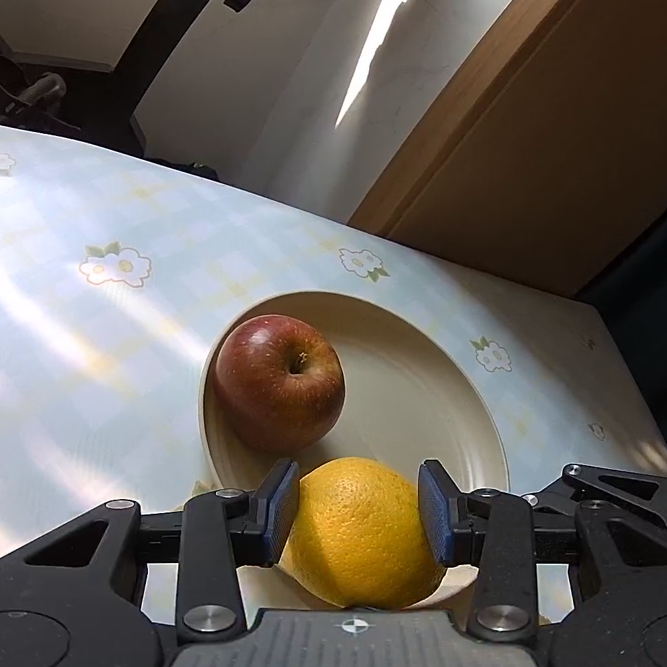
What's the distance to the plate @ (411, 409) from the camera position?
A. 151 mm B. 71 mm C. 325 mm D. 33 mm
C. 325 mm
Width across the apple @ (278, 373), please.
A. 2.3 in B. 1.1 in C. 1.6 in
A. 2.3 in
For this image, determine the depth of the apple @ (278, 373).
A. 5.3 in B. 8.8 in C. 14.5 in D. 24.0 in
B. 8.8 in
